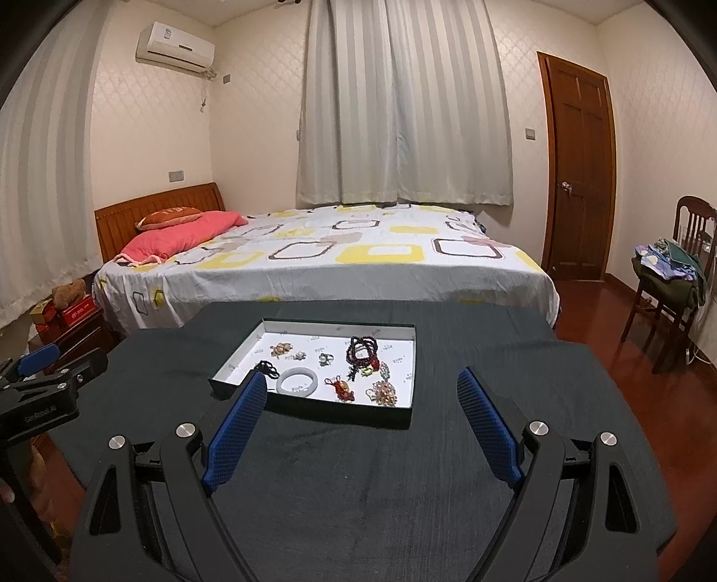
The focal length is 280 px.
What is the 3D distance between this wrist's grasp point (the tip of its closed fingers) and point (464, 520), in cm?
23.4

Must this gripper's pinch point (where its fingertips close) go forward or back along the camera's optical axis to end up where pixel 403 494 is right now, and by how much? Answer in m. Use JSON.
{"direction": "forward", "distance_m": 0.116}

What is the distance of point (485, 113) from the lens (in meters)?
1.52

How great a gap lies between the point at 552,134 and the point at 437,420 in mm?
2353

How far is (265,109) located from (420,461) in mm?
2522

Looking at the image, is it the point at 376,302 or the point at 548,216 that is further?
the point at 548,216

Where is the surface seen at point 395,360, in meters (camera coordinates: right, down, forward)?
(0.057, 0.104, 0.469)

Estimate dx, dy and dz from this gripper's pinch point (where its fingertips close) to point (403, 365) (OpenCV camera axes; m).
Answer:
(0.068, 0.074, 0.327)

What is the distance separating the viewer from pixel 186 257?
108.2 centimetres

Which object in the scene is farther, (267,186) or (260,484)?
(267,186)

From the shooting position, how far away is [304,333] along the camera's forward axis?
0.56 m

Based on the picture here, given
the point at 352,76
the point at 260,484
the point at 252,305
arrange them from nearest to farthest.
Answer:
the point at 260,484 → the point at 252,305 → the point at 352,76

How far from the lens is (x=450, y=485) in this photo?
0.25 metres

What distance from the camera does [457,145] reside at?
166.5 cm

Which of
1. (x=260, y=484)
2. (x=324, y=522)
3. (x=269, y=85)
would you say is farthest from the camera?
(x=269, y=85)

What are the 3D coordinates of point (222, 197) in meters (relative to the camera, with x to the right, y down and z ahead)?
(-1.293, -0.949, 2.180)

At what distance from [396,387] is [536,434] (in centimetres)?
35.4

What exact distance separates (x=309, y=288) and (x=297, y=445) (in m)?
0.51

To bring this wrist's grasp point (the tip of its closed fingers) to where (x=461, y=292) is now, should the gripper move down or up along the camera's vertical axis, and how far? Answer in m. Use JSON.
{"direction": "up", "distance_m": 0.057}

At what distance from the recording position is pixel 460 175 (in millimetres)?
1759

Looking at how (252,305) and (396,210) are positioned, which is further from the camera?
(396,210)

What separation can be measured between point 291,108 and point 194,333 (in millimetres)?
2042

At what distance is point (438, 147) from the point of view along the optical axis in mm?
1691

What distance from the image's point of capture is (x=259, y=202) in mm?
2164

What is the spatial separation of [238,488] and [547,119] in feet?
8.62

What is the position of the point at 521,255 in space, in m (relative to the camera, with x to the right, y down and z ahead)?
(0.517, -0.144, 0.776)

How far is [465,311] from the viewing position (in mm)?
634
